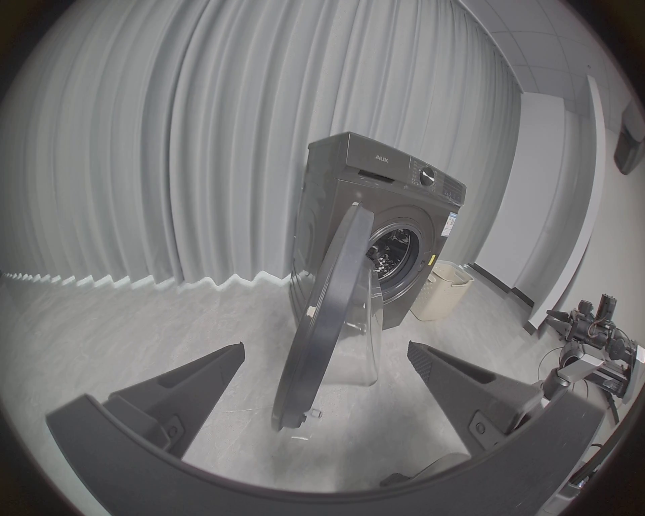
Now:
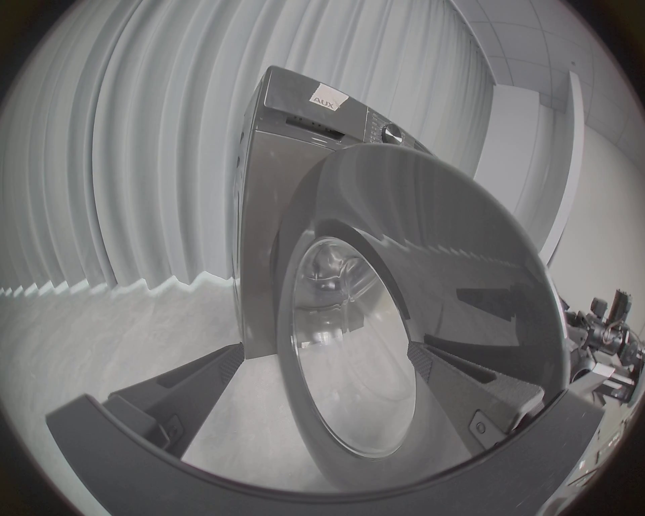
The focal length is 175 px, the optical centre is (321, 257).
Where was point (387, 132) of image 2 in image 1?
[424, 173]
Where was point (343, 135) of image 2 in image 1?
[393, 180]
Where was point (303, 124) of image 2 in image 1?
[369, 174]
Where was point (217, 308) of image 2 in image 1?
[276, 303]
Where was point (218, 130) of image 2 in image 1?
[283, 157]
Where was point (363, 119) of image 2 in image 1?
[407, 167]
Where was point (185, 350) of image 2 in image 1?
[251, 335]
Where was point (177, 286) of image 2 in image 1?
[240, 283]
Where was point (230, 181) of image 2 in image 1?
[293, 200]
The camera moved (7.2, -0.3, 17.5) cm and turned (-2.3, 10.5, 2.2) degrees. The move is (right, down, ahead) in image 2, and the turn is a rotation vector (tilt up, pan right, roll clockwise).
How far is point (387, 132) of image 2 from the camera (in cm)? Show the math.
Match in image 1: (424, 173)
Lens distortion: too large to triangulate
Depth by eye: about 33.7 cm
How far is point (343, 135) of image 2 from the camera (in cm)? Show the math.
Match in image 1: (393, 180)
Lens distortion: too large to triangulate
Depth by eye: about 30.9 cm
